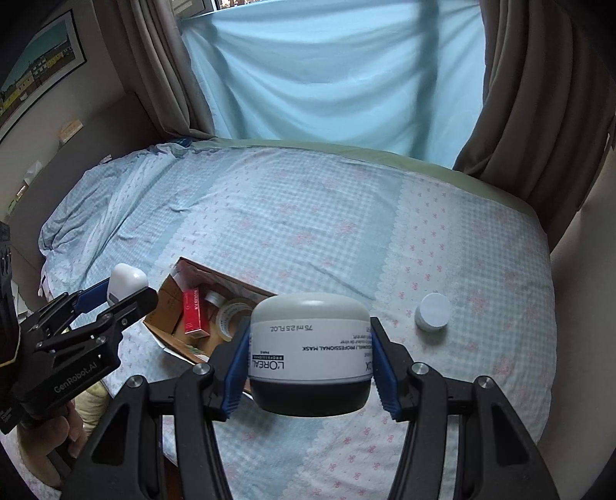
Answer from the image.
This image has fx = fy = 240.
the bed located at <308, 230> depth value ... 21.9 inches
camera range to the box located at <173, 307> ... 17.9 inches
the jar located at <310, 346> range from camera ... 3.0 inches
real distance the jar located at <310, 346> to the surface at <197, 116> ... 52.2 inches
camera-nearest of the surface at <317, 195> and the surface at <197, 116> ... the surface at <317, 195>
the surface at <297, 316> observed depth ... 3.2 inches
the surface at <367, 200> camera depth ... 22.7 inches
Euclidean the surface at <297, 316>–the box located at <173, 307> ... 19.0 inches
